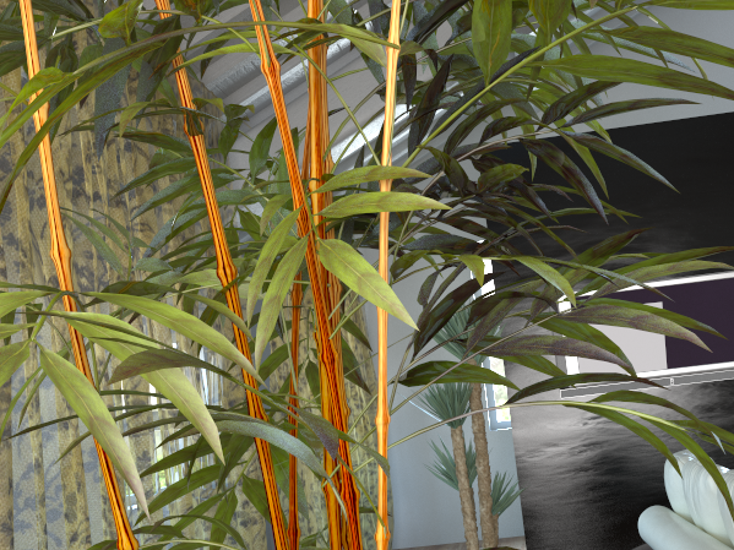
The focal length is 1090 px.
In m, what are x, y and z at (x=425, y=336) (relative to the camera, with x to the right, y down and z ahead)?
(0.06, 0.06, 1.12)

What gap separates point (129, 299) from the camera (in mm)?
862

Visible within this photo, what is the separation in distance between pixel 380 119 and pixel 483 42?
4.59m

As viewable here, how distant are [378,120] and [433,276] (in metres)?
4.31

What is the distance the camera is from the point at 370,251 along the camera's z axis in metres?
8.52

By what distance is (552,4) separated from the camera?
0.69m

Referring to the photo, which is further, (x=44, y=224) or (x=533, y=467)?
(x=44, y=224)

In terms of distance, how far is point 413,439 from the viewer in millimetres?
8304

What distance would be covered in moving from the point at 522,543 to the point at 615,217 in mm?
2550

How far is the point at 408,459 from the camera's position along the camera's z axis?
830cm

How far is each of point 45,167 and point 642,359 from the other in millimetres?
5778

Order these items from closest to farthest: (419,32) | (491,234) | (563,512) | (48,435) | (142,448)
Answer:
(491,234), (419,32), (563,512), (48,435), (142,448)

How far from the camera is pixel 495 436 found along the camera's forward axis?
8.20 meters

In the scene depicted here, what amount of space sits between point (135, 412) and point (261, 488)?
15.6 inches

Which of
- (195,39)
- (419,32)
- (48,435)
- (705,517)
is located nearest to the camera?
(419,32)

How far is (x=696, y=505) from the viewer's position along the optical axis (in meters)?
2.69

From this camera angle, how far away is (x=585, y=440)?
6.47m

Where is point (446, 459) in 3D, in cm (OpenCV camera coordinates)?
(40, 92, 540)

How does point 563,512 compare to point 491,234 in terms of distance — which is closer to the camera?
point 491,234

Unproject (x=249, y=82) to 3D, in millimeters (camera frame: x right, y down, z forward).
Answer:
(-593, -975, 5568)

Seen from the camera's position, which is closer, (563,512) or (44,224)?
(563,512)

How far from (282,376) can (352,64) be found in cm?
1024

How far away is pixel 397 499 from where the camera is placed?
8.27m
